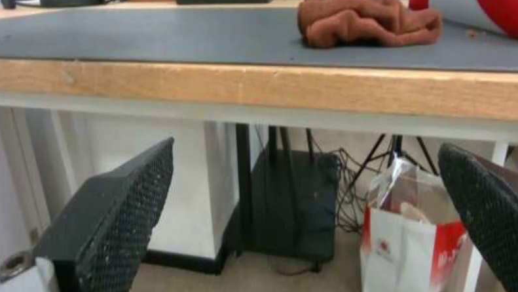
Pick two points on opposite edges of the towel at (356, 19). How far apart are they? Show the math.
Physical size ≈ 13.2 cm
Opposite edges: (298, 11), (440, 33)
Apparent size = sqrt((440 - 298)^2 + (33 - 11)^2) = 144 px
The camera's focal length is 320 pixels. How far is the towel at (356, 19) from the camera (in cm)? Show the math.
Depth = focal length * physical size / apparent size = 320 * 13.2 / 144 = 29.3 cm
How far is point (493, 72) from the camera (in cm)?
22.1
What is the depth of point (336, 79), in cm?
23.3
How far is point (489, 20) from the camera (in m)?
0.337
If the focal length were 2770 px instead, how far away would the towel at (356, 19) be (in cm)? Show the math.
Depth = focal length * physical size / apparent size = 2770 * 13.2 / 144 = 253.9 cm
